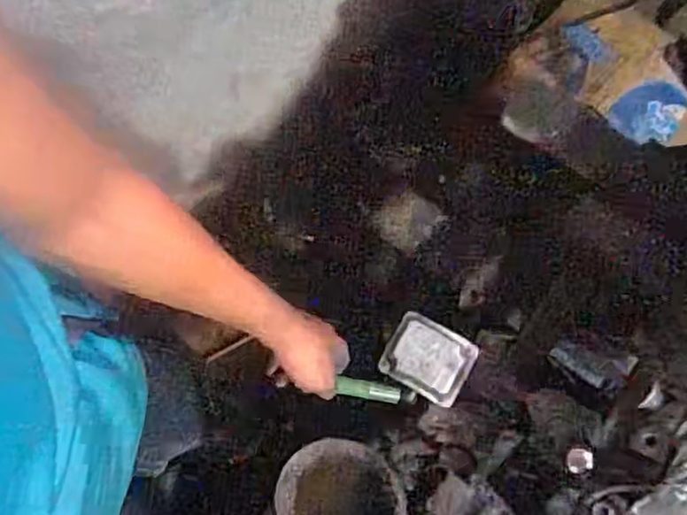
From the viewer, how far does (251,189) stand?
4.398 feet

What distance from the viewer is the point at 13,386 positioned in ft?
1.335

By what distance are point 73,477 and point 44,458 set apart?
2.32 inches

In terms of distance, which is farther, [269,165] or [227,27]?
[269,165]

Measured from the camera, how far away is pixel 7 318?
1.303 feet

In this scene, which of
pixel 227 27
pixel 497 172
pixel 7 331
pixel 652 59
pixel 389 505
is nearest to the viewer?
pixel 7 331

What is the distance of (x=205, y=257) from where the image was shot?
0.487m

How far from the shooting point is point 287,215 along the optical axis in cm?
134.5

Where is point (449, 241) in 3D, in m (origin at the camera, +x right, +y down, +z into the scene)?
(0.195, -0.030, 1.252)

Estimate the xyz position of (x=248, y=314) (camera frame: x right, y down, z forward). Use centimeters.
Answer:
(-7.8, 4.7, 55.3)

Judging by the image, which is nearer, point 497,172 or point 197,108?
point 197,108

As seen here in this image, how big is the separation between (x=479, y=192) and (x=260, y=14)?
0.497 metres

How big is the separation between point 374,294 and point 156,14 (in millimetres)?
648

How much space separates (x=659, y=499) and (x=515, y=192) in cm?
74.7

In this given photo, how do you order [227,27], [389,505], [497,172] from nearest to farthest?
[389,505], [227,27], [497,172]

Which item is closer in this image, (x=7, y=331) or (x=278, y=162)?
(x=7, y=331)

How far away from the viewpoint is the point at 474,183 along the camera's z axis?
1255 millimetres

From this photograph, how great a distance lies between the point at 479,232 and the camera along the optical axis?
1229mm

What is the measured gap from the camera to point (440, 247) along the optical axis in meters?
1.255

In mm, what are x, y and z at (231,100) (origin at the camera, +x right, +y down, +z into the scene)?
(-195, -273, 1177)

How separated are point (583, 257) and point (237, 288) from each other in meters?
0.790

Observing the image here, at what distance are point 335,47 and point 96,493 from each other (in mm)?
1017

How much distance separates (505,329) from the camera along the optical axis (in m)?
1.175
